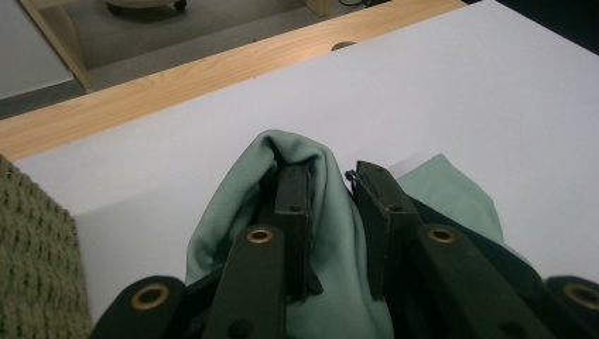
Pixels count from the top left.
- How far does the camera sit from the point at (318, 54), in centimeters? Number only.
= 41.7
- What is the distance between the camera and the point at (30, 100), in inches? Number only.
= 45.4
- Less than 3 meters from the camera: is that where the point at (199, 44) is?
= yes
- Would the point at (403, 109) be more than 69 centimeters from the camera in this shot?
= no
